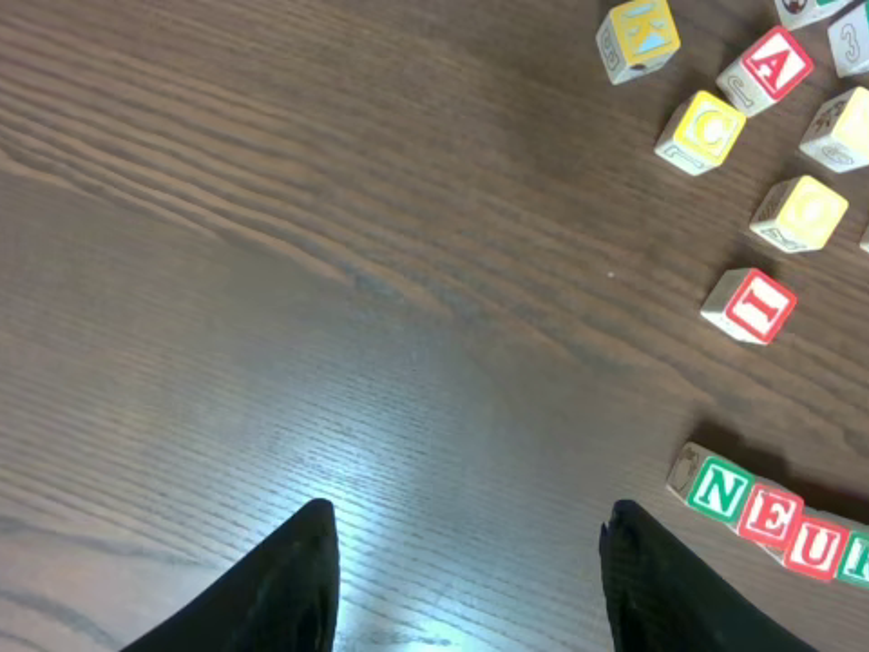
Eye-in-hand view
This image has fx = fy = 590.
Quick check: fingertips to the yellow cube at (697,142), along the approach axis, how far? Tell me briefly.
24.3 cm ahead.

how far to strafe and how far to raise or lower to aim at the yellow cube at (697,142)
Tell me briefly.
About 12.0 cm to the right and 2.5 cm up.

